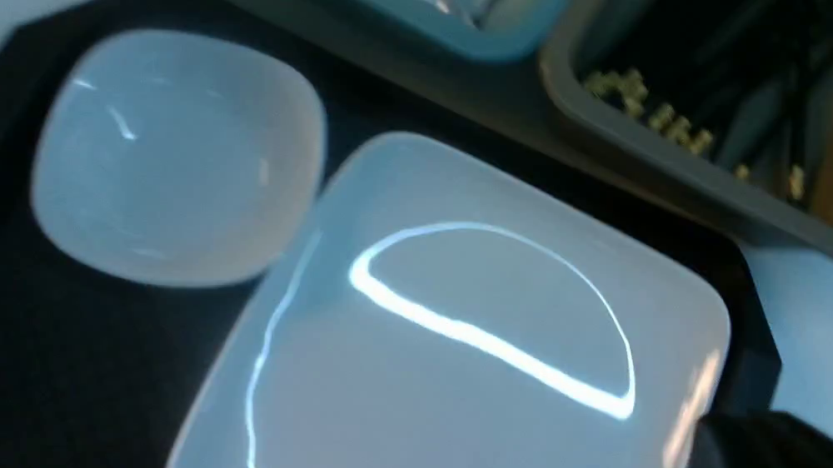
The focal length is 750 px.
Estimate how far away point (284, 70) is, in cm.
38.2
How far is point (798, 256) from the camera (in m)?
0.455
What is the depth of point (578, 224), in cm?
42.0
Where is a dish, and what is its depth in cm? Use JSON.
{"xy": [170, 159], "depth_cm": 38.5}
